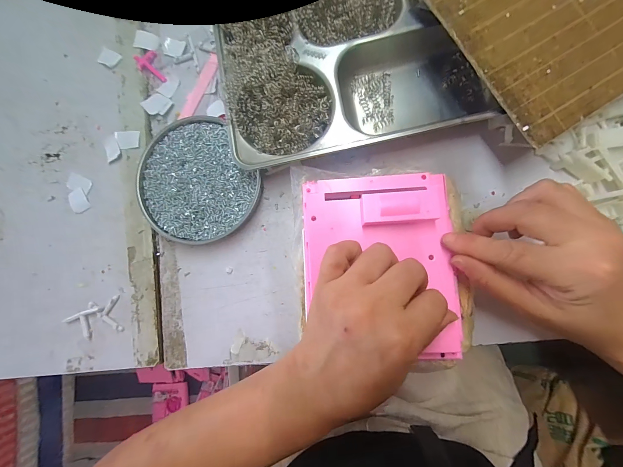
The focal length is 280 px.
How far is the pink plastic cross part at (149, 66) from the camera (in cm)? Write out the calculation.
Endpoints: (149, 50), (162, 82)
Physical size ≈ 4.1 cm
Size in the image = sqrt((162 - 149)^2 + (82 - 50)^2) = 35 px
Distance = focal length * physical size / size in the image = 280 * 4.1 / 35 = 32.8 cm
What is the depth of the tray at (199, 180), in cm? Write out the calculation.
Endpoints: (200, 115), (200, 244)
Physical size ≈ 14.2 cm
Size in the image = 244 - 115 = 129 px
Distance = focal length * physical size / size in the image = 280 * 14.2 / 129 = 30.8 cm
